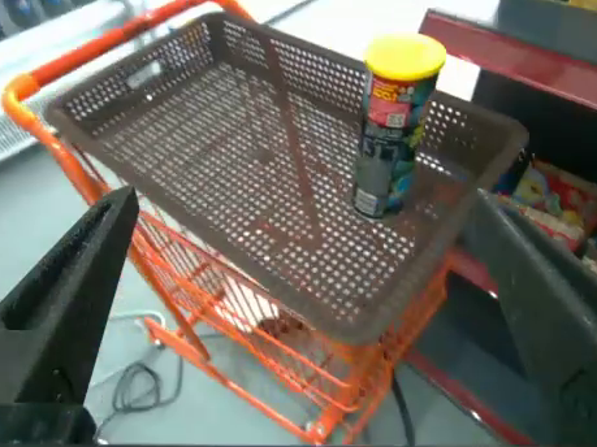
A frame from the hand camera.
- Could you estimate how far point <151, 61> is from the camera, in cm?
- Approximately 62.9 cm
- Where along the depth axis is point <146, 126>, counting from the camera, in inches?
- Approximately 24.5 in
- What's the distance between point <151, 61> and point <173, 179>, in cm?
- Approximately 20.0 cm
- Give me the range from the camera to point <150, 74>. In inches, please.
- Approximately 25.0 in
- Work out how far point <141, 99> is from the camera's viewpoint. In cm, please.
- Approximately 64.1 cm
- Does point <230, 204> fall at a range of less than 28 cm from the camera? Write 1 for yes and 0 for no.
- 0
